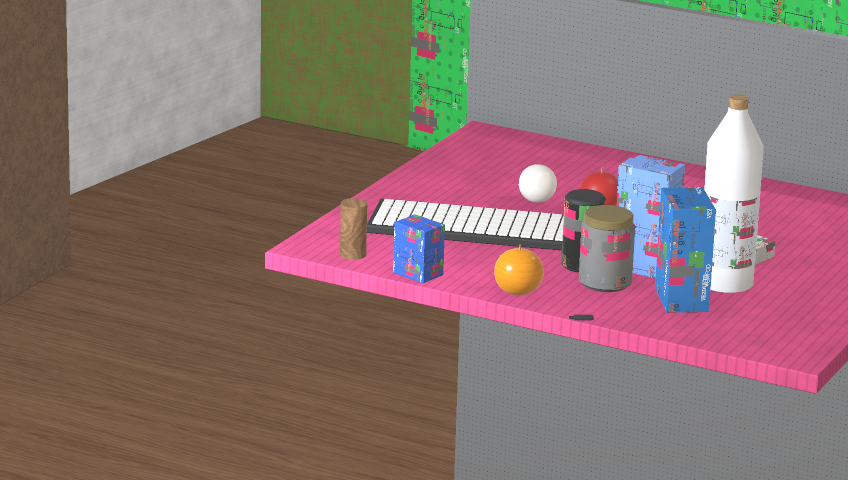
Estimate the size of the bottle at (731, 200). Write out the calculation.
Actual size ~ 31.8 cm
Opposite edges: (725, 291), (739, 94)
Apparent size = sqrt((739 - 725)**2 + (291 - 94)**2) = 197 px
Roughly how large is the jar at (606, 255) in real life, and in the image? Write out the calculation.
Actual size ~ 13.6 cm
Opposite edges: (604, 291), (609, 205)
Apparent size = sqrt((609 - 604)**2 + (291 - 205)**2) = 86 px
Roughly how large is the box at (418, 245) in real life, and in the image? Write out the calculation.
Actual size ~ 10.3 cm
Opposite edges: (418, 281), (419, 216)
Apparent size = sqrt((419 - 418)**2 + (281 - 216)**2) = 65 px
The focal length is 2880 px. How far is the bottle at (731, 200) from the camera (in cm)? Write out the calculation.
Depth = focal length * actual size / apparent size = 2880 * 31.8 / 197 = 464.9 cm
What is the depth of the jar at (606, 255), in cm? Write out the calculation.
Depth = focal length * actual size / apparent size = 2880 * 13.6 / 86 = 455.4 cm
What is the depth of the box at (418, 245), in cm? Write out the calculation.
Depth = focal length * actual size / apparent size = 2880 * 10.3 / 65 = 456.4 cm
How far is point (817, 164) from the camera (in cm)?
500.0
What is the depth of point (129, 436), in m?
6.01
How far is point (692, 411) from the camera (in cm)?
527.5
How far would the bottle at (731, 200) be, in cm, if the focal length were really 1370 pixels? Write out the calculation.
Depth = focal length * actual size / apparent size = 1370 * 31.8 / 197 = 221.1 cm
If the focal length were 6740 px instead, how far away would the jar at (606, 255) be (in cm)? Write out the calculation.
Depth = focal length * actual size / apparent size = 6740 * 13.6 / 86 = 1065.9 cm
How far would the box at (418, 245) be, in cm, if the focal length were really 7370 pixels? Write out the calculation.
Depth = focal length * actual size / apparent size = 7370 * 10.3 / 65 = 1167.9 cm
